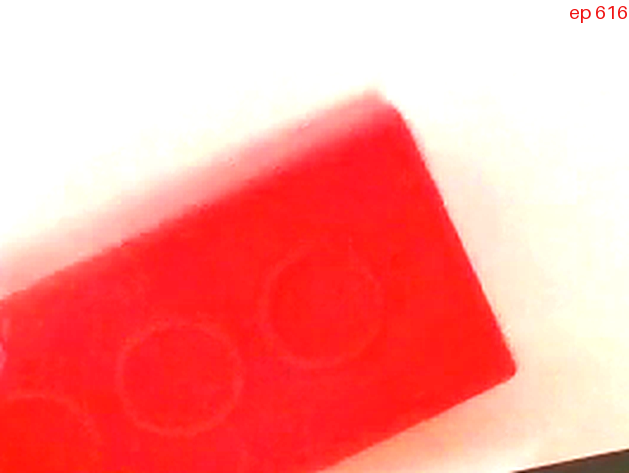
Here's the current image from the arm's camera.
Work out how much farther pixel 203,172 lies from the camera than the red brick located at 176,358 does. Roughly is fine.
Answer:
Roughly 24 millimeters
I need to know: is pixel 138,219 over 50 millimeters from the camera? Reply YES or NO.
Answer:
YES
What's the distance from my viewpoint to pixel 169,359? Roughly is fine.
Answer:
Roughly 100 millimeters
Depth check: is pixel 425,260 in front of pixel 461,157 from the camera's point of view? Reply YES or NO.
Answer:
YES
